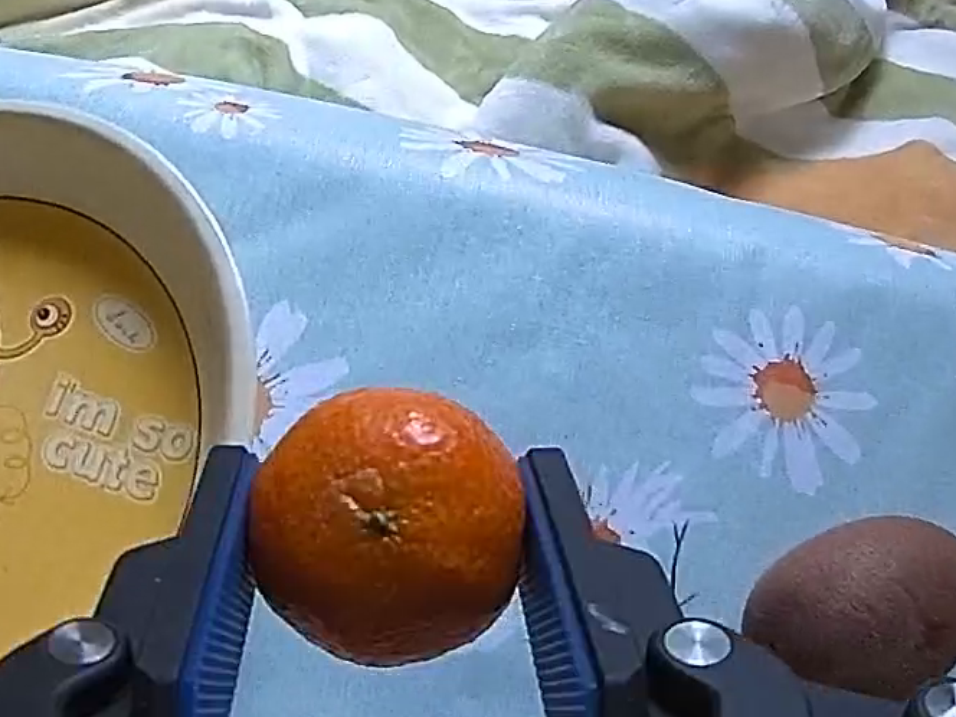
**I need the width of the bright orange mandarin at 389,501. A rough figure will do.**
33 mm.

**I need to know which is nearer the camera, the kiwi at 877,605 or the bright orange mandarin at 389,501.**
The bright orange mandarin.

